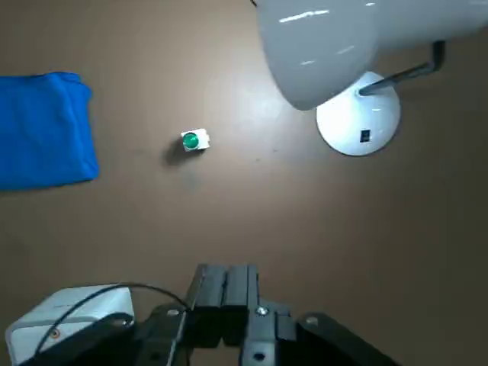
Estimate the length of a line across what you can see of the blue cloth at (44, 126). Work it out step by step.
True size ≈ 17.7 cm
Edges: (40, 76), (49, 186)
Apparent size = √((49 − 40)² + (186 − 76)²) = 110 px
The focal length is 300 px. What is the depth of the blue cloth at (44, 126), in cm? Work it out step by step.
Distance from the camera = focal length × true size / apparent size = 300 × 17.7 / 110 = 48.3 cm
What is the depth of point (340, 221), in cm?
52.7
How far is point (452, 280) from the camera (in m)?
0.545
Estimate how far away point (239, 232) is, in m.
0.530
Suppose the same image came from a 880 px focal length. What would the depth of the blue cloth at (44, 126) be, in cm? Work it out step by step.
Distance from the camera = focal length × true size / apparent size = 880 × 17.7 / 110 = 141.6 cm
